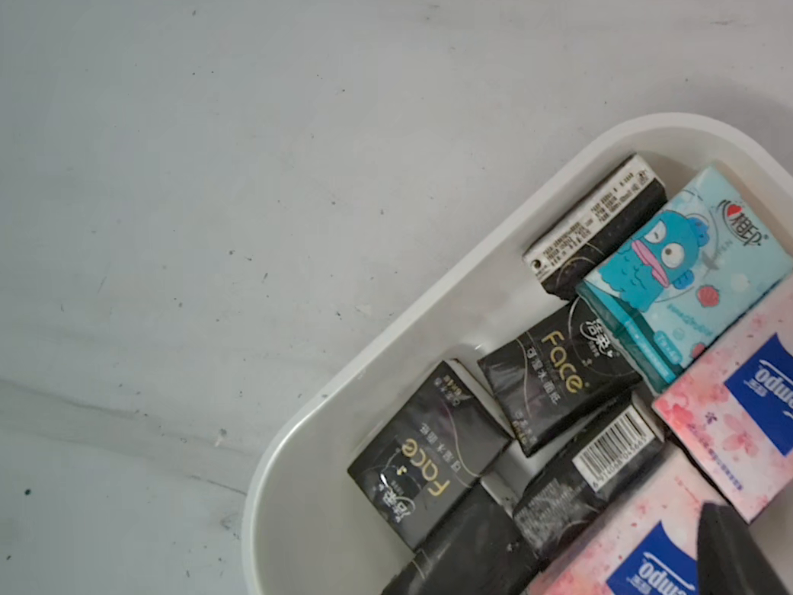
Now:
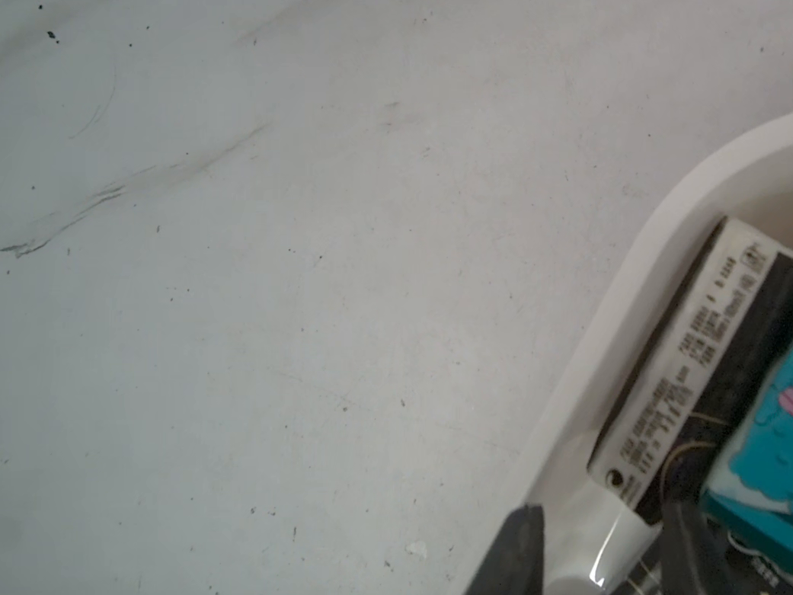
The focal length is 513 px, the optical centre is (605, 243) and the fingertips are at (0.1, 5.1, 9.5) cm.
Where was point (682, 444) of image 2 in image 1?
[576, 256]
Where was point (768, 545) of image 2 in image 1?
[604, 311]
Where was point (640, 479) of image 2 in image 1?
[549, 268]
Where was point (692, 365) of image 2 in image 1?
[595, 219]
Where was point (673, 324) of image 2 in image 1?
[592, 197]
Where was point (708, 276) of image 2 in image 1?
[617, 179]
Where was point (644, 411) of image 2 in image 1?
[563, 235]
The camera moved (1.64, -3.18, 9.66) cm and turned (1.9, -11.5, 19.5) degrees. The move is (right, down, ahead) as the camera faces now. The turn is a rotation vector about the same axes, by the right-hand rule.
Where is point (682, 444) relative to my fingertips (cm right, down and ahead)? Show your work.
Same point in image 1: (576, 256)
Lens distortion: small
Corrected for the turn = (576, 256) rotated by (-1.9, 11.5, -19.5) degrees = (687, 264)
Parallax in y = 264 - 444 = -180 px
Pixels from centre = 264 - 243 = 21 px
Depth = (focal length · move down - pixels from centre · move ahead) / parallax = (513 · (-3.18) - 21 · 9.66) / (-180) = (-1631.34 - 202.86) / (-180) = -1834.2 / (-180) = 10.2 cm
Right of the camera ≈ 1.5 cm
Down from the camera ≈ 3.7 cm
Offset = (right, down, depth) - fingertips = (1.5, 3.7, 10.2) - (0.1, 5.1, 9.5) = (1.4, -1.4, 0.7) cm
Is that point where the fingertips would close? maybe
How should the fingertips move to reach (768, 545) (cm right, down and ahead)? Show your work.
Same point in image 1: (604, 311)
Lens distortion: small
Corrected for the turn = (604, 311) rotated by (-1.9, 11.5, -19.5) degrees = (733, 309)
Parallax in y = 309 - 545 = -236 px
Pixels from centre = 309 - 243 = 66 px
Depth = (focal length · move down - pixels from centre · move ahead) / parallax = (513 · (-3.18) - 66 · 9.66) / (-236) = (-1631.34 - 637.56) / (-236) = -2268.9 / (-236) = 9.6 cm
Right of the camera ≈ 3.1 cm
Down from the camera ≈ 5.3 cm
Offset = (right, down, depth) - fingertips = (3.1, 5.3, 9.6) - (0.1, 5.1, 9.5) = (3.0, 0.2, 0.1) cm
Is that point where the fingertips would close? maybe
